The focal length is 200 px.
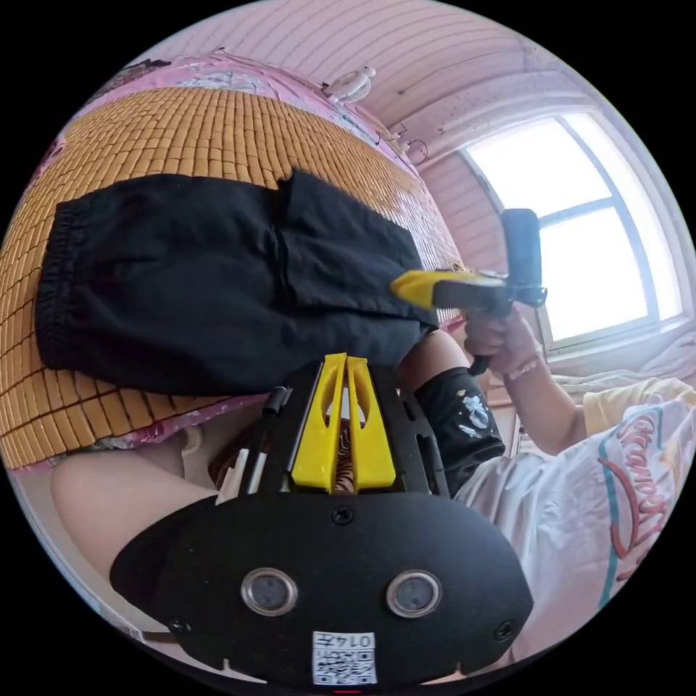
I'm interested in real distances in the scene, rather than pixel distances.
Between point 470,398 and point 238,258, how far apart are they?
459mm

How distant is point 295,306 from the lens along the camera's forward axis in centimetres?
24.7

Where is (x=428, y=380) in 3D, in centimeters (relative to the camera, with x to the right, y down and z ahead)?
(16.8, 5.9, 43.1)

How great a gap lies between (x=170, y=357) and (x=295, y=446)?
0.577 ft

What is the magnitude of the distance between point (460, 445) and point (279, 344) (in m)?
0.329

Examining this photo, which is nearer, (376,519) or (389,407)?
(376,519)

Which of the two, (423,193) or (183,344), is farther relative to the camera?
(423,193)

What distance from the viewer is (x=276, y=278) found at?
23.2 cm

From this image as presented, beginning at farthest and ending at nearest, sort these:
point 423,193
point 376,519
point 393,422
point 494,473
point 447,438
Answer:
1. point 423,193
2. point 447,438
3. point 494,473
4. point 393,422
5. point 376,519

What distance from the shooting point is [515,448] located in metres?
0.850

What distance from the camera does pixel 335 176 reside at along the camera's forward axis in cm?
40.7

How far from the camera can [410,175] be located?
3.005ft

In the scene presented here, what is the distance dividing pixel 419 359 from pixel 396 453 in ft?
1.466

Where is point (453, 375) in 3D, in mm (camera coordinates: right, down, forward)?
(222, 46, 416)

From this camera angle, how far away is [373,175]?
1.836ft

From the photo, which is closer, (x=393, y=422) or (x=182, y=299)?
(x=393, y=422)

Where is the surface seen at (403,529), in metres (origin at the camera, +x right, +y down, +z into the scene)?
(0.013, 0.046, 0.041)

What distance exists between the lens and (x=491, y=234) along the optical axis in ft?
4.212

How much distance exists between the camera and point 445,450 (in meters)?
0.305

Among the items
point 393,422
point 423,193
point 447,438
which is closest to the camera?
point 393,422

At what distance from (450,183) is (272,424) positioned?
2.216m

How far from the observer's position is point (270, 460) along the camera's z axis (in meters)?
0.062

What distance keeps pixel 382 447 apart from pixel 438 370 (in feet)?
1.357
